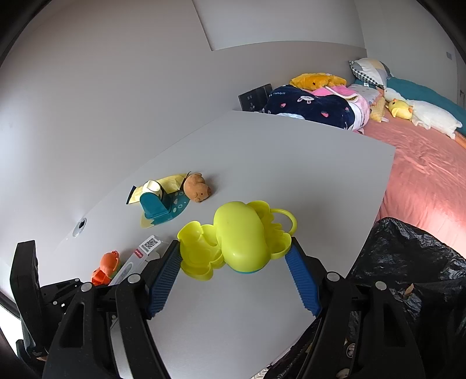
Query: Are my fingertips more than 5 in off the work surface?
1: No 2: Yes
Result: 1
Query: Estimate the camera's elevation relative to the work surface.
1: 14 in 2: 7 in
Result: 2
